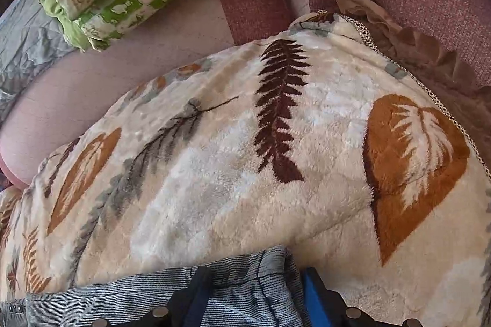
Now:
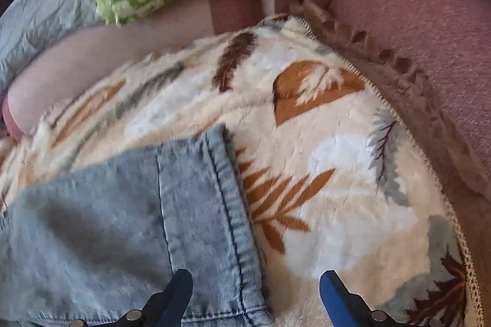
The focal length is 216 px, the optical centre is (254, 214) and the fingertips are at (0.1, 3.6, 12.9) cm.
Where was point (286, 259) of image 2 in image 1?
out of view
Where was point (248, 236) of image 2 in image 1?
out of view
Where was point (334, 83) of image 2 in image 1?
[445, 152]
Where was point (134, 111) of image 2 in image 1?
[137, 206]
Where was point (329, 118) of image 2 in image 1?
[446, 232]
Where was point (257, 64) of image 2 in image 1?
[322, 106]
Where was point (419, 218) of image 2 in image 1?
out of view
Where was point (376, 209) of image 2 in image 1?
out of view
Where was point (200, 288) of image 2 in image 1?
out of view
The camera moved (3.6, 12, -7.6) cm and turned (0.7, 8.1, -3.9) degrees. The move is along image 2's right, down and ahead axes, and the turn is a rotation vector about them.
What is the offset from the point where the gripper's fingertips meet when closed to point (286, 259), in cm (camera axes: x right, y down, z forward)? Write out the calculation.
In image 1: out of view, so can't triangulate
Estimated depth ~ 14.6 cm
Right of the camera = (x - centre x) * depth / focal length = (286 - 254) * 14.6 / 216 = 2.2 cm
Down from the camera = (y - centre y) * depth / focal length = (259 - 214) * 14.6 / 216 = 3.0 cm
From the fingertips = (right, down, depth) - fingertips = (2.2, 3.0, 14.6) - (0.1, 3.6, 12.9) = (2.1, -0.6, 1.7) cm
Between the fingers? no
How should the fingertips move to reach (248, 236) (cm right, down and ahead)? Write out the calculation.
In image 1: out of view, so can't triangulate
Estimated depth ~ 14.8 cm
Right of the camera = (x - centre x) * depth / focal length = (248 - 254) * 14.8 / 216 = -0.4 cm
Down from the camera = (y - centre y) * depth / focal length = (236 - 214) * 14.8 / 216 = 1.5 cm
From the fingertips = (right, down, depth) - fingertips = (-0.4, 1.5, 14.8) - (0.1, 3.6, 12.9) = (-0.5, -2.1, 1.9) cm
Between the fingers? no
